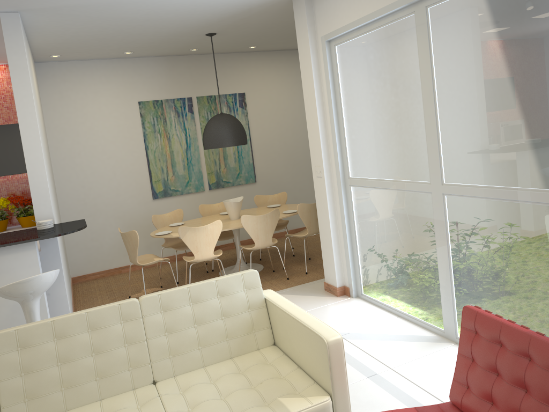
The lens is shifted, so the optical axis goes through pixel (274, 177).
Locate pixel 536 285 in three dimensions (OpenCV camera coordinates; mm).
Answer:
(1662, 682, 3006)

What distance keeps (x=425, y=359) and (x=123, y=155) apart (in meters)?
5.21

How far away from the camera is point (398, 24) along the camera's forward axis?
3.81 m

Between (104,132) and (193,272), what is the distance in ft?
8.03

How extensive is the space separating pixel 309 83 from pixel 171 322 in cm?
295

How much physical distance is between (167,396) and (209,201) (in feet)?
16.9

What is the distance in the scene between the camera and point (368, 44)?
4199 millimetres

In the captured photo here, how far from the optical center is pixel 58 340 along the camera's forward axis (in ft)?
8.76

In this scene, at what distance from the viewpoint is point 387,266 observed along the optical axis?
445cm

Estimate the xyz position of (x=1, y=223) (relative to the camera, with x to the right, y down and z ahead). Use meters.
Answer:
(-3.50, 0.59, 6.08)

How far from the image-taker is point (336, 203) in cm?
500

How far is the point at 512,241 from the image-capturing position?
10.2 ft

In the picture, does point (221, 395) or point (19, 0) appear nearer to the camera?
point (221, 395)

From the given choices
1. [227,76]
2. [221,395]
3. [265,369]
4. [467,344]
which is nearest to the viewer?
[467,344]

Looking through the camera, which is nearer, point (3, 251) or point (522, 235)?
point (522, 235)

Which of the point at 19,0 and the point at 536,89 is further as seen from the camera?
the point at 19,0

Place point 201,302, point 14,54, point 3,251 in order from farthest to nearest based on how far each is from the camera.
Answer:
point 14,54 > point 3,251 > point 201,302

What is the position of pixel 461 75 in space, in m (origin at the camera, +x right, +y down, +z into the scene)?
(1.30, -0.71, 3.30)

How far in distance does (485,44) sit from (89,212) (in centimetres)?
579

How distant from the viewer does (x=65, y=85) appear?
6.77 meters

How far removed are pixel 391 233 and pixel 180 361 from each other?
89.0 inches

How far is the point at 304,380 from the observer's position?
8.62 ft

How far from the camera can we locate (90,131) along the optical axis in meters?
6.93
